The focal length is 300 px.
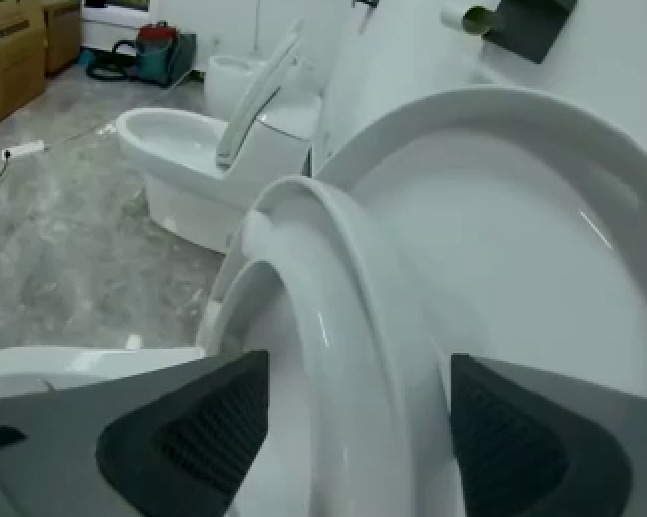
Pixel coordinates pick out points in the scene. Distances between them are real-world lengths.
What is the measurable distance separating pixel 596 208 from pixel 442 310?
10.8 centimetres

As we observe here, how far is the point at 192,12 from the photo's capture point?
6.090ft

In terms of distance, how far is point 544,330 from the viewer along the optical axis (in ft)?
0.407

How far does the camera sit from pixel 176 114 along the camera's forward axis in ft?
3.565

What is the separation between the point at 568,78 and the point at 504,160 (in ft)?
0.787

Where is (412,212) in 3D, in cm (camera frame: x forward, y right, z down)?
(21.5, 6.6, -3.3)

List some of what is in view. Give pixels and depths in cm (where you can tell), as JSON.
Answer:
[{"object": "seat", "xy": [372, 362]}, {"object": "paper holder", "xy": [520, 2], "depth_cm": 28.0}, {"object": "lid", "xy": [592, 240], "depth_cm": 10.5}]

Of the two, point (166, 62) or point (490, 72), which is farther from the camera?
point (166, 62)

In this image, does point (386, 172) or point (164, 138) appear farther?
point (164, 138)

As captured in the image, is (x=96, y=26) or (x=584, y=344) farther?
(x=96, y=26)

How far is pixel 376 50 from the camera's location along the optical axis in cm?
94.5

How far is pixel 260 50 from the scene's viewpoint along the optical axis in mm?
2119

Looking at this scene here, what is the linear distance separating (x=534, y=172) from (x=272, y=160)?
0.822m

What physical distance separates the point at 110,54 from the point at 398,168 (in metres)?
3.055

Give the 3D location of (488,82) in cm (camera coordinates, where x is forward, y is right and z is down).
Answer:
(37.0, 25.3, -26.6)

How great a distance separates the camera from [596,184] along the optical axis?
9.8 cm

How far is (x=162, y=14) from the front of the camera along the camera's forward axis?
1837 millimetres

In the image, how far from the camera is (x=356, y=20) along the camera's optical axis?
1358 mm
